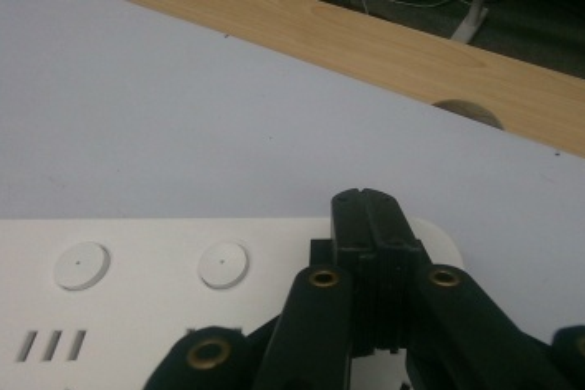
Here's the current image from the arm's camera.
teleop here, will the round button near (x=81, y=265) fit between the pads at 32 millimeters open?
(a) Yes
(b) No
a
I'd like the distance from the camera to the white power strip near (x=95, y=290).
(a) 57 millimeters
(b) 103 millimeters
b
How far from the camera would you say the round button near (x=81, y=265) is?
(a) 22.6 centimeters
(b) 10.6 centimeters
b
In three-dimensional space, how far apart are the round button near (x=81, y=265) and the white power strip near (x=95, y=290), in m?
0.009 meters.
